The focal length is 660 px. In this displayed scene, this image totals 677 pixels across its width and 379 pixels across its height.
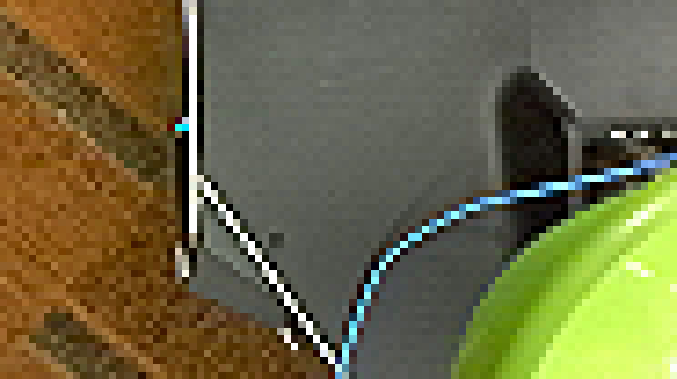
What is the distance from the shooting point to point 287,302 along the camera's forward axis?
402 mm

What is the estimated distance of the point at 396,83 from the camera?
1.404 ft

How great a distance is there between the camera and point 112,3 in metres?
0.68

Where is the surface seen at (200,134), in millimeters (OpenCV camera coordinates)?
(-85, -34, 403)

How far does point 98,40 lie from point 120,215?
18.4 cm

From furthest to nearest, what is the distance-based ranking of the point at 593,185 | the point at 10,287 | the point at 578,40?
the point at 10,287
the point at 578,40
the point at 593,185

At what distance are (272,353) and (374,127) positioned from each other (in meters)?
0.38

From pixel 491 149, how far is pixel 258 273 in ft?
0.55

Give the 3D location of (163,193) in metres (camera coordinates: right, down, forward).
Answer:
(-0.185, 0.004, 0.695)

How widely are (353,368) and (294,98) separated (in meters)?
0.17

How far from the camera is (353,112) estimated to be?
0.42 m

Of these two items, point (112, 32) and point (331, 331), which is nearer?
point (331, 331)

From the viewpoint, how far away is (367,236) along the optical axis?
414 millimetres

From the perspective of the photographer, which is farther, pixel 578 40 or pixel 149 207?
pixel 149 207

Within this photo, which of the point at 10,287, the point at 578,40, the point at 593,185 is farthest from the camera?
the point at 10,287

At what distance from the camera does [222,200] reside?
0.40 meters

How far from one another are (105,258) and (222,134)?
0.34 m

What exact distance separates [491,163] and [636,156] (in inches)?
3.35

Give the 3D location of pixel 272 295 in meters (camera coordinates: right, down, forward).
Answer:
(-0.040, 0.064, 0.402)

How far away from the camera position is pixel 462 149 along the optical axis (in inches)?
16.78

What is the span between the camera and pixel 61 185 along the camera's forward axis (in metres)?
0.68

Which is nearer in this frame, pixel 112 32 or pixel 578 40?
pixel 578 40

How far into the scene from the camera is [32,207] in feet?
2.20
